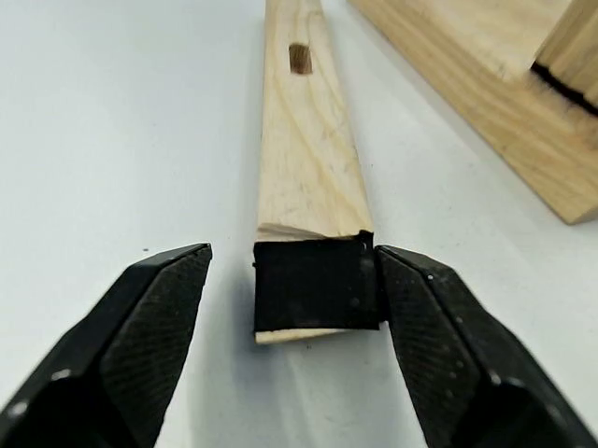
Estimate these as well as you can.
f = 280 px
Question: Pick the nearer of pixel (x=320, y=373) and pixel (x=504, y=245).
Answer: pixel (x=320, y=373)

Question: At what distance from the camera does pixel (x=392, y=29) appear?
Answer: 0.19m

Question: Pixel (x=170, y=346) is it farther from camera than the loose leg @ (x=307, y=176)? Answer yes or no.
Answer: no

